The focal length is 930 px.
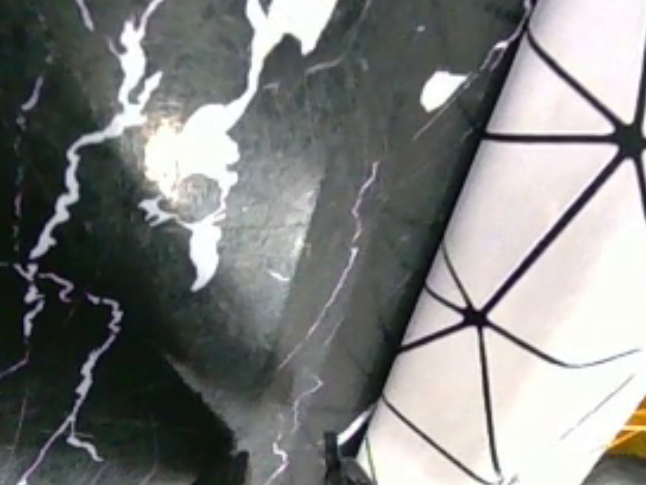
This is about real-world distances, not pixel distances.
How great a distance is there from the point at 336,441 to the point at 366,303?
1.50 inches

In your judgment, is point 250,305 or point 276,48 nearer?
point 276,48

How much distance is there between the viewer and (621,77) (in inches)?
3.94

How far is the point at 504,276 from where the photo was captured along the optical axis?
0.121 m

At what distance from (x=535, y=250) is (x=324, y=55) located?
0.039m

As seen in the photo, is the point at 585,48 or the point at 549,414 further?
the point at 549,414

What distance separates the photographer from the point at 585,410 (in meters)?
0.127

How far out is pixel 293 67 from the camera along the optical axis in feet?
0.304

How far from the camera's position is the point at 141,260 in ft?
0.325

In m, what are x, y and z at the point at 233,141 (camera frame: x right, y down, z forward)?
(-0.009, -0.010, 0.095)

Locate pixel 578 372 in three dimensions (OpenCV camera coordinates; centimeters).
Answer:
(3.3, 1.7, 12.1)

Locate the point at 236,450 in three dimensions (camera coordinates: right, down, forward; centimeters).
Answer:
(-1.4, 3.3, 14.4)

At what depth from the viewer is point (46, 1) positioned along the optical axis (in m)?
0.072

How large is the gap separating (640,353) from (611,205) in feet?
0.078

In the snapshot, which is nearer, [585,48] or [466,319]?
[585,48]

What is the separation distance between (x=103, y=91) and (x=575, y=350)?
69mm

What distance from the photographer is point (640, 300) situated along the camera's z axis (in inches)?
4.43

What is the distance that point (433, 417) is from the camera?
0.465ft

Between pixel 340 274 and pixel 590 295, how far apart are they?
0.106ft

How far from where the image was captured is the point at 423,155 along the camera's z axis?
0.383 ft
